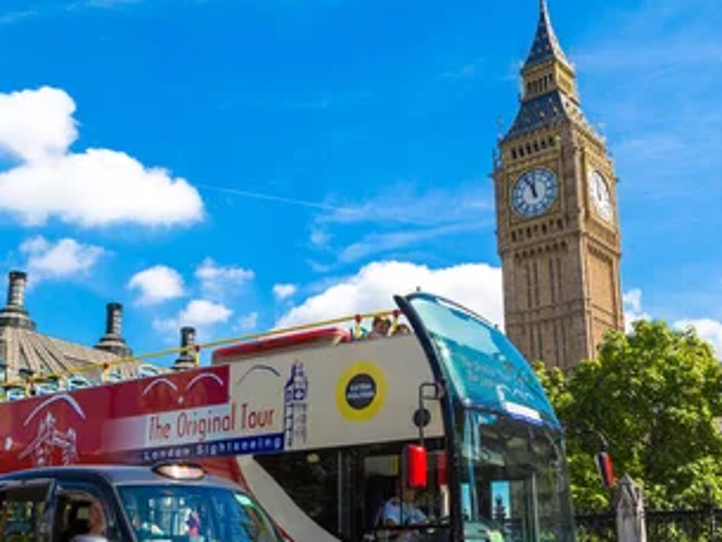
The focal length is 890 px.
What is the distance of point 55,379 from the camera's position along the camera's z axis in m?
14.3

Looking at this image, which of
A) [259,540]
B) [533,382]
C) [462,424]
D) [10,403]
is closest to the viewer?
[259,540]

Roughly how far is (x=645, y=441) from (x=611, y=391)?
2.57 m

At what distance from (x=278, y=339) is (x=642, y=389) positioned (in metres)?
31.9

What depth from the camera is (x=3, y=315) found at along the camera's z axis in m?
69.8

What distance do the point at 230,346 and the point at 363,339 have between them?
7.02 feet

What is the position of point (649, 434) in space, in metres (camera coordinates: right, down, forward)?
(12.75, 7.30, 39.87)

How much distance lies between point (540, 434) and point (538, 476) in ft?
1.89

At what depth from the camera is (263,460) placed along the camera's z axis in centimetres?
1047

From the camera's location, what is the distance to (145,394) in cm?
1215

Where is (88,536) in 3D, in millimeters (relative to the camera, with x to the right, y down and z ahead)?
(-1817, 1772, 5721)

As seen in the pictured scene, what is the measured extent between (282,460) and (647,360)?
109 feet

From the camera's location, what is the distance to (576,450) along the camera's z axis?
3999 cm

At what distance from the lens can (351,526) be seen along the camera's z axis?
31.0 ft

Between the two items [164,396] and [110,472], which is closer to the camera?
[110,472]

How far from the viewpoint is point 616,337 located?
140ft

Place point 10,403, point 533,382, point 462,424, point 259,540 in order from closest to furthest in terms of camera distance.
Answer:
point 259,540
point 462,424
point 533,382
point 10,403

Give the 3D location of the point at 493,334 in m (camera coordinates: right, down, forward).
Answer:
(1.63, 0.81, 11.11)

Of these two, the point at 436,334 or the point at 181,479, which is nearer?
the point at 181,479

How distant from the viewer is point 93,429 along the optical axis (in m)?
12.4

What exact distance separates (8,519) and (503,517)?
16.2 ft

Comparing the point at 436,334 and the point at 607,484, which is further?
the point at 607,484

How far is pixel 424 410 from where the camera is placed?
918 centimetres
